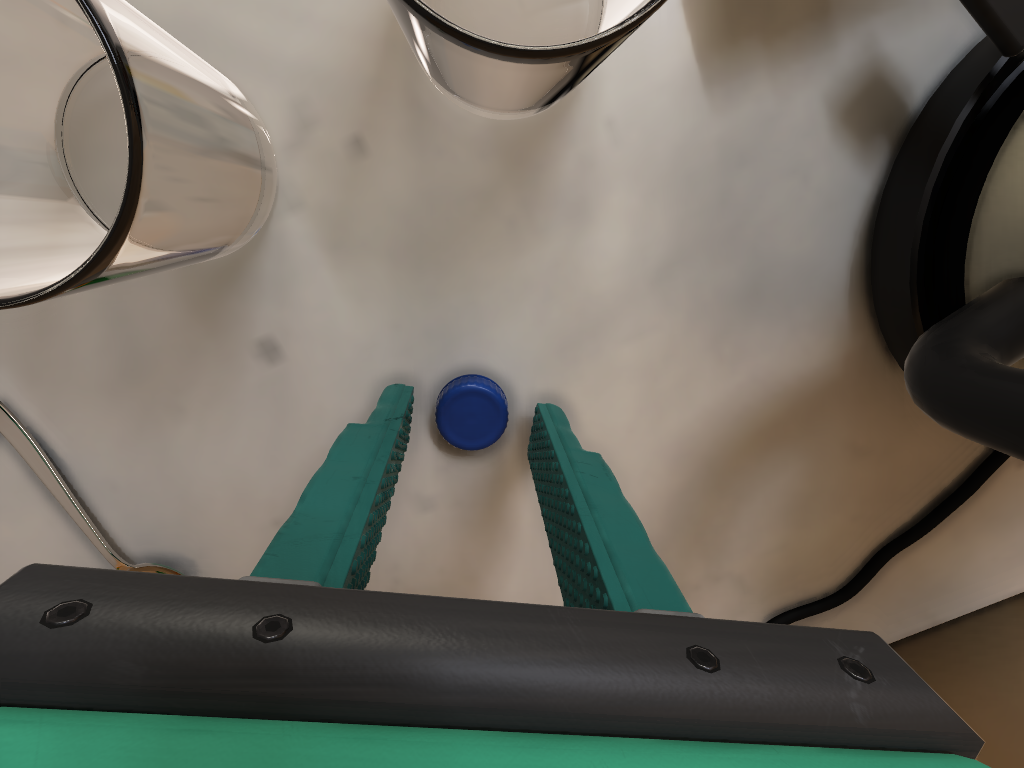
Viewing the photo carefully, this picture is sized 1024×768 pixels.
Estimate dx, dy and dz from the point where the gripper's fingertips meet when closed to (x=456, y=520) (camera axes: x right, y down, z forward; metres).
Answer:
(-0.010, 0.049, 0.031)

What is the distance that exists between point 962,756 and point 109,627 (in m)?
0.107

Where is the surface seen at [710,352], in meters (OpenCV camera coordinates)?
(0.088, -0.014, 0.223)

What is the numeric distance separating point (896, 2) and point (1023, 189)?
0.085 metres

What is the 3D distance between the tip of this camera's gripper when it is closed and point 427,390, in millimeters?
26

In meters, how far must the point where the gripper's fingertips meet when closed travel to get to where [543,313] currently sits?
0.054

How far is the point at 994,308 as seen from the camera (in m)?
0.160

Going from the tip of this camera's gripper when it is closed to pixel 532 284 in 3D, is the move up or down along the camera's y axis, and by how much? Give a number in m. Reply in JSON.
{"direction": "up", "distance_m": 0.056}

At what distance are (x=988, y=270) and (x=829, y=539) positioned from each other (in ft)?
0.474

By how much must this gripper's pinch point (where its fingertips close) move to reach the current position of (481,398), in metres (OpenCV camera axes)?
(0.004, -0.009, 0.001)

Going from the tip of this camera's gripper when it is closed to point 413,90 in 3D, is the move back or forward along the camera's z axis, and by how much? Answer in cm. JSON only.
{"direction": "back", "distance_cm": 2.3}

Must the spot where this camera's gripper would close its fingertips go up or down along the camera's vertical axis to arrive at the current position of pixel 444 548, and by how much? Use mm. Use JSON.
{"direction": "down", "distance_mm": 64}

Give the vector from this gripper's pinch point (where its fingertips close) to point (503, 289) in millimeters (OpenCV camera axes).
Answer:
(13, -54, 1)

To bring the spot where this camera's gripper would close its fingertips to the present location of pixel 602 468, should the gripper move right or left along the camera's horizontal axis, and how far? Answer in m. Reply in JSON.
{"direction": "right", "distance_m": 0.044}

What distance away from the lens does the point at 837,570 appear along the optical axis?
0.869ft

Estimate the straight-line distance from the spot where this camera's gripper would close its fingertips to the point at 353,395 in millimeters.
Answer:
54

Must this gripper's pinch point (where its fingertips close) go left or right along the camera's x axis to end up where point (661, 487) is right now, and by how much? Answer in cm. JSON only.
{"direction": "right", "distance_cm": 8.8}

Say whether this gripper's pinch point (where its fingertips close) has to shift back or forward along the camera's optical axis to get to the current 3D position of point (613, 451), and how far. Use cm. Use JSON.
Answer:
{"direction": "forward", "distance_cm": 2.7}

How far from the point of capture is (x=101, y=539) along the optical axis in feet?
0.701

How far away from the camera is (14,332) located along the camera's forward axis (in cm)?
19.8
